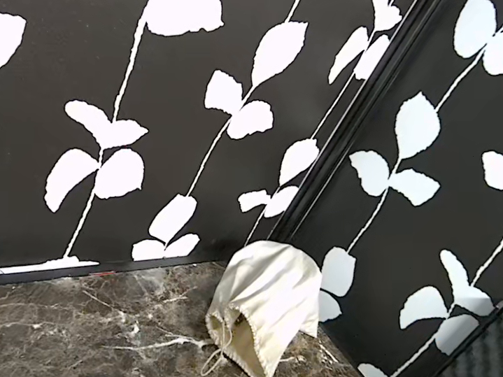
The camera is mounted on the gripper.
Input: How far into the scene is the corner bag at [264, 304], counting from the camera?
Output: 69.6 centimeters.
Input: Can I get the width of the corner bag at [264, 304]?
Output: 14.8 centimeters.
